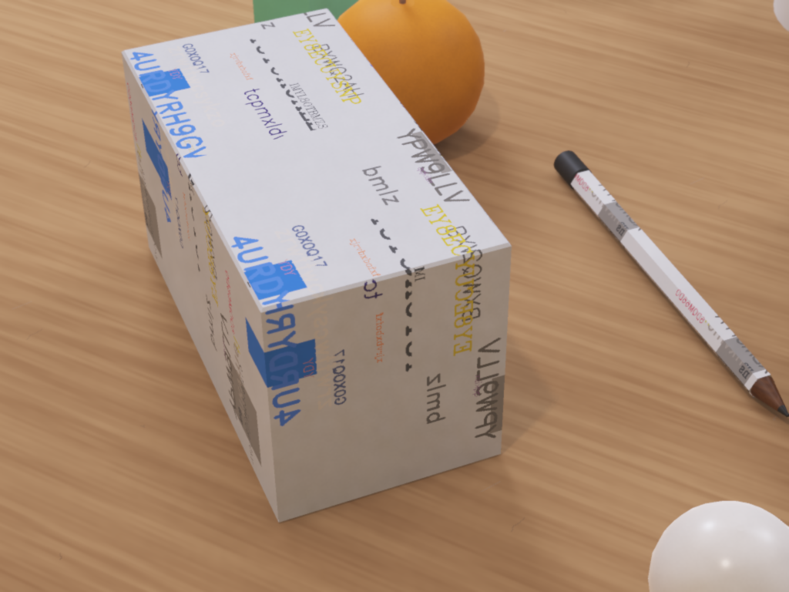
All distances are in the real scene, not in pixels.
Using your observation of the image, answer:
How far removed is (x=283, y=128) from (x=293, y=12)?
17.2cm

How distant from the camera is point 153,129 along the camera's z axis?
0.447m

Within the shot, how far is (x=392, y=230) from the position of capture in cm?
39.4

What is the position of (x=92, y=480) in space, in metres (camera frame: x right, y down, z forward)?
(-0.087, 0.053, 0.432)

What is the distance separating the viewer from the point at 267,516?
0.421 meters

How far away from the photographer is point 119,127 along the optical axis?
1.882 feet

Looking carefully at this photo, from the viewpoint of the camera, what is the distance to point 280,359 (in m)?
0.382

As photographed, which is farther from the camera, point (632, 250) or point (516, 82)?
point (516, 82)

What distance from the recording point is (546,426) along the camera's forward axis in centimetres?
44.8

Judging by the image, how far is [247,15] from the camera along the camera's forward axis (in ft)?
2.098

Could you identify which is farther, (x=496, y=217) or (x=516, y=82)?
(x=516, y=82)

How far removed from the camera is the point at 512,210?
53.1 cm

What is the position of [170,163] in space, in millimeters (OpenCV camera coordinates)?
(-64, -38, 435)

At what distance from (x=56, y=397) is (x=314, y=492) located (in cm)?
9.4

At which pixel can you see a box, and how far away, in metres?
(320,260), 0.384 metres

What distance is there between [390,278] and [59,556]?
4.77 inches

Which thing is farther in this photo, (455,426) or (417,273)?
(455,426)

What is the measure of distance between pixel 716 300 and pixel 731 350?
0.035m
